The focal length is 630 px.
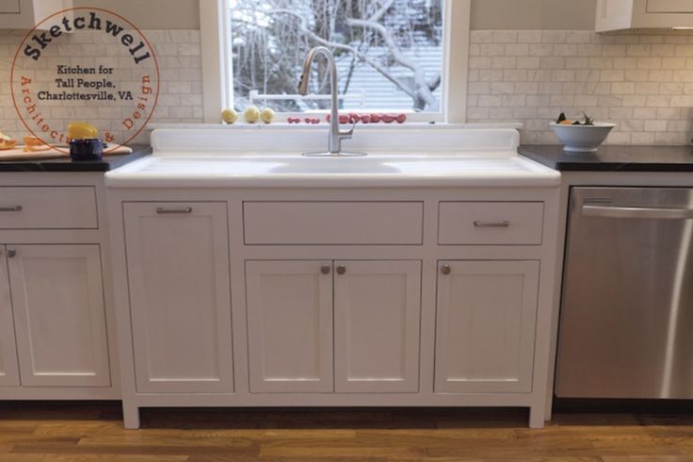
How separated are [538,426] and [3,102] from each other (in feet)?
8.18

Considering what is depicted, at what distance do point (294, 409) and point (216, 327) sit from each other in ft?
1.57

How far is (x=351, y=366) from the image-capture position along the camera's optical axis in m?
2.18

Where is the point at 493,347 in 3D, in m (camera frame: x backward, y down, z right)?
(-2.15, 0.40, 0.51)

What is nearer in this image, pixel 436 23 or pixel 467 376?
pixel 467 376

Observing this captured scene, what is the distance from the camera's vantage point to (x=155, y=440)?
2.17m

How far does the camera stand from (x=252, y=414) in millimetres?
2342

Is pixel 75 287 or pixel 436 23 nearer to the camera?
pixel 75 287

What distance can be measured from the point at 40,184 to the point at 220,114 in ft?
2.76

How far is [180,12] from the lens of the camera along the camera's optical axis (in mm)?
2588

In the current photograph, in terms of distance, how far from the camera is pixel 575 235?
2082 mm

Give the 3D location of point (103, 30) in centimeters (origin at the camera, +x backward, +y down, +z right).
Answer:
(-260, -83, -101)

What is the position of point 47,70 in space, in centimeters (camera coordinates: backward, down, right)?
(-262, -67, -125)

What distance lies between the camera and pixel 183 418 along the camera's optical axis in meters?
2.32

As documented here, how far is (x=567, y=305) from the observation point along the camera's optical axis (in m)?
2.15

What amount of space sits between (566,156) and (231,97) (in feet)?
4.63

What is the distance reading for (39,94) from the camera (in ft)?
8.62

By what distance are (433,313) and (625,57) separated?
1418 mm

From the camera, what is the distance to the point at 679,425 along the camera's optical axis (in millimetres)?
2271

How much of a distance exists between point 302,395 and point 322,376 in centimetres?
10

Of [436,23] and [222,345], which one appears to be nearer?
[222,345]
